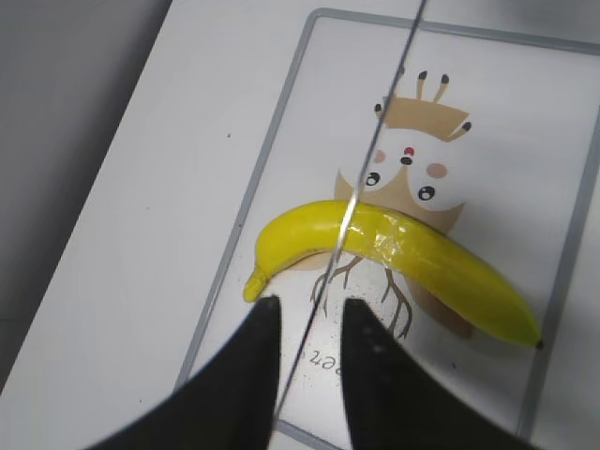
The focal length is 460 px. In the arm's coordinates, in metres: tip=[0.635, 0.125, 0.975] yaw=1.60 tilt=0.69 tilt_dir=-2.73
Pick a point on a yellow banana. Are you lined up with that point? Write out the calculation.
Yellow banana: pixel (384, 236)
Where the gripper would land if lowered vertically: (396, 340)
Error right in the picture ≈ 0.001 m
Error up in the picture ≈ 0.060 m
Picture right, in the arm's axes = (cos(yaw), sin(yaw)) = (cos(1.60), sin(1.60)) = (-0.029, 1.000)
Picture up, in the arm's axes = (-sin(yaw), cos(yaw)) = (-1.000, -0.029)
Move = error right · picture right + error up · picture up = 0.001 · (-0.029, 1.000) + 0.060 · (-1.000, -0.029) = (-0.060, -0.001) m
Target = tip + move = (0.635, 0.125) + (-0.060, -0.001) = (0.575, 0.124) m
Length of the move = √((-0.060)² + (-0.001)²) = 0.060 m
Lined up (within 0.02 m)? 0.060 ≥ 0.02, so no
